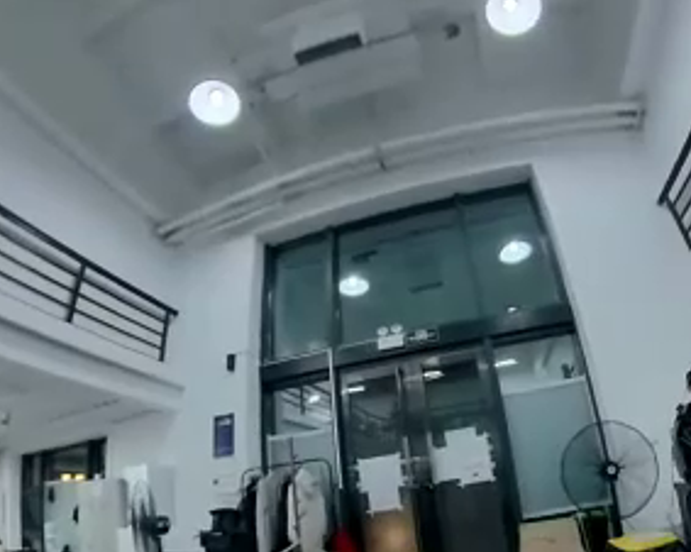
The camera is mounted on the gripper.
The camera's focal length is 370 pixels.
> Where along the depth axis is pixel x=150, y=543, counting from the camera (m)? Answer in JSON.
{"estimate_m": 3.18}
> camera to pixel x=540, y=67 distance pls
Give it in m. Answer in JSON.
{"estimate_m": 4.33}
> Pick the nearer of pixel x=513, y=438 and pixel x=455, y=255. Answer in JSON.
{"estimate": "pixel x=513, y=438"}
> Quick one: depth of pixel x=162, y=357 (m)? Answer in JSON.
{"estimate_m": 5.31}
